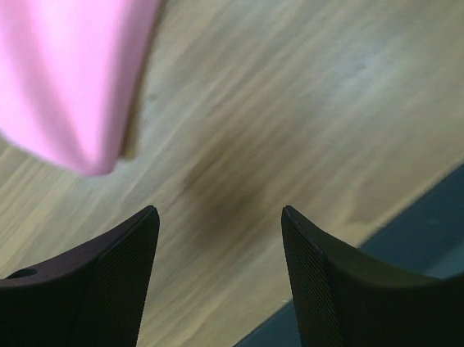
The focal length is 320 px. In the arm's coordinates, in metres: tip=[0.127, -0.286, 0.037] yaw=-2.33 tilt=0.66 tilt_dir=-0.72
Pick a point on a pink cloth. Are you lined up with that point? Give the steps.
Pink cloth: at (57, 41)
Where the gripper would land if lowered straight down: (223, 192)
Gap right in the image ≈ -0.080 m
Gap up in the image ≈ 0.078 m
Image right, in the arm's axes = (cos(yaw), sin(yaw)) = (cos(-2.33), sin(-2.33)) = (-0.688, -0.725)
Image up, in the arm's axes = (-sin(yaw), cos(yaw)) = (0.725, -0.688)
Move = gap right × image right + gap up × image up = -0.080 × (-0.688, -0.725) + 0.078 × (0.725, -0.688) = (0.112, 0.004) m
New position = tip + move = (0.127, -0.286) + (0.112, 0.004) = (0.239, -0.282) m
Length of the move = √(0.112² + 0.004²) = 0.112 m
Lined up (within 0.02 m)? 0.112 ≥ 0.02, so no
